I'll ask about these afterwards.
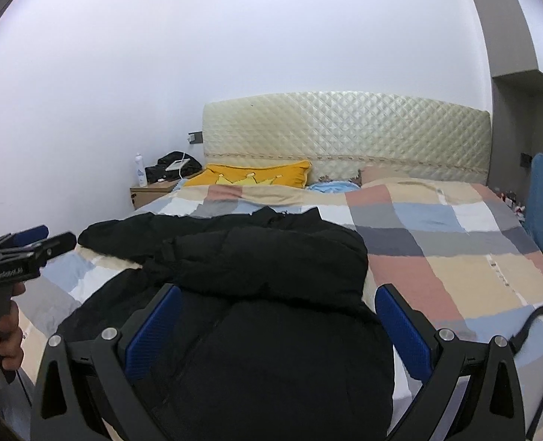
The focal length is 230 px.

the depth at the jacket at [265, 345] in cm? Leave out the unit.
29.3
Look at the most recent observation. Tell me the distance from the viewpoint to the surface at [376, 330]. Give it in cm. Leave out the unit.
30.3
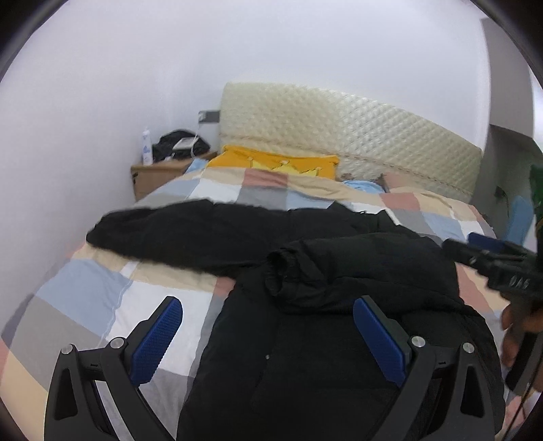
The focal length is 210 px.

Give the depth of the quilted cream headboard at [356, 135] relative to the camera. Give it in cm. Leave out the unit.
98.4
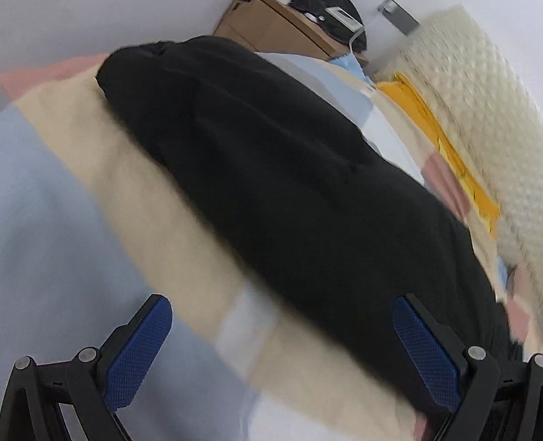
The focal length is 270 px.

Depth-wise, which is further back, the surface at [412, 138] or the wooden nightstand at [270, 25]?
wooden nightstand at [270, 25]
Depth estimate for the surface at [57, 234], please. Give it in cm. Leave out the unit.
10.1
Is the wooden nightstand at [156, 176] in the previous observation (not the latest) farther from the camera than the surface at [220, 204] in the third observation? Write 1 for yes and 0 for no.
1
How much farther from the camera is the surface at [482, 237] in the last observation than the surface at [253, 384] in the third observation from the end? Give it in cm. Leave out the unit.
33.1
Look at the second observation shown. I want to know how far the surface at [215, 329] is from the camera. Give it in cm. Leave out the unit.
24.8
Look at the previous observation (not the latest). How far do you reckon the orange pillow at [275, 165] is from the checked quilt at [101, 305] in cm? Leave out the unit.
85.9
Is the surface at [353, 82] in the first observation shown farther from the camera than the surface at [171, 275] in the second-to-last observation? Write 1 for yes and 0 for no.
1
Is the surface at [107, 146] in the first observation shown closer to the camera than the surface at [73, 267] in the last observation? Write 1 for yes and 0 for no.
0
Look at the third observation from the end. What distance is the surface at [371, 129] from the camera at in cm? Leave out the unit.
102.7
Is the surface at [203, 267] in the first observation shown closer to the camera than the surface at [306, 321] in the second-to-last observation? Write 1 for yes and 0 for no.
0
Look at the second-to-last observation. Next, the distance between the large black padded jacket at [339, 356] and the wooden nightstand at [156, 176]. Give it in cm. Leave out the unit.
116.2
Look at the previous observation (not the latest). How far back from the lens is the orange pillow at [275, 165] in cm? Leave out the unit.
92.1
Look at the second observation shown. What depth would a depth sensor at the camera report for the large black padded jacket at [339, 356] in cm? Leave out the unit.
23.3
